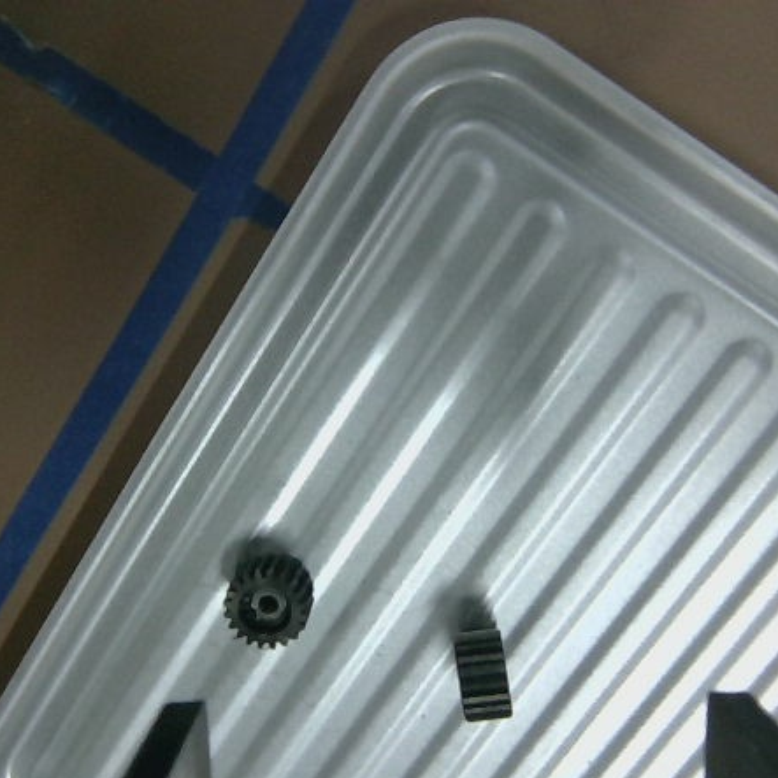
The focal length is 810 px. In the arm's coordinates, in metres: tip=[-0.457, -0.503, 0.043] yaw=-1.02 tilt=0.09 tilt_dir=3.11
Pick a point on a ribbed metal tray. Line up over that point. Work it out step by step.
Ribbed metal tray: at (617, 352)
Where the gripper would land: (448, 616)
Gap right in the image ≈ 0.041 m
Gap up in the image ≈ 0.067 m
Image right, in the arm's axes = (cos(yaw), sin(yaw)) = (cos(-1.02), sin(-1.02)) = (0.523, -0.852)
Image up, in the arm's axes = (-sin(yaw), cos(yaw)) = (0.852, 0.523)
Move = gap right × image right + gap up × image up = 0.041 × (0.523, -0.852) + 0.067 × (0.852, 0.523) = (0.079, 0.000) m
Goal = tip + move = (-0.457, -0.503) + (0.079, 0.000) = (-0.378, -0.503) m
Distance to move = √(0.079² + 0.000²) = 0.079 m
Lined up already (within 0.02 m)? 0.079 ≥ 0.02, so no
